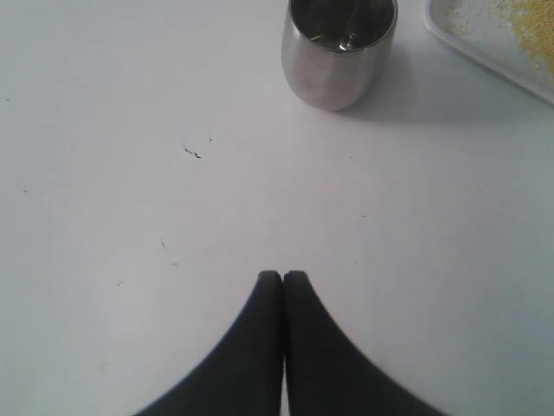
Input: Say how far the spot at (66, 342) is from the spot at (134, 46). Use m.
Output: ~0.229 m
Input: Do you think the spot at (465, 378) or the spot at (134, 46) is closer to the camera?
Output: the spot at (465, 378)
Input: Of the spot at (232, 177) and the spot at (66, 342), which sits deeper in the scene?
Output: the spot at (232, 177)
Input: How much distance separates the camera from the spot at (103, 217)? Use m.
Output: ~0.294 m
